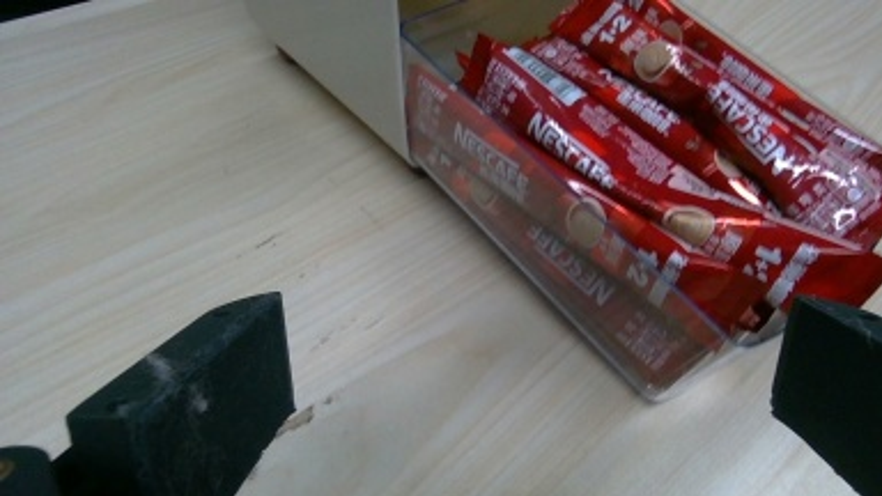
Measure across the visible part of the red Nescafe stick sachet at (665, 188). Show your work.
Actual size ≈ 14.9 cm
Edge pixels: (465, 73), (863, 302)
Size in the image = √((863 − 465)² + (302 − 73)²) = 459 px
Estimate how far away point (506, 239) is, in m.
0.20
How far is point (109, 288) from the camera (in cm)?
20.2
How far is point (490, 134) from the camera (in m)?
0.18
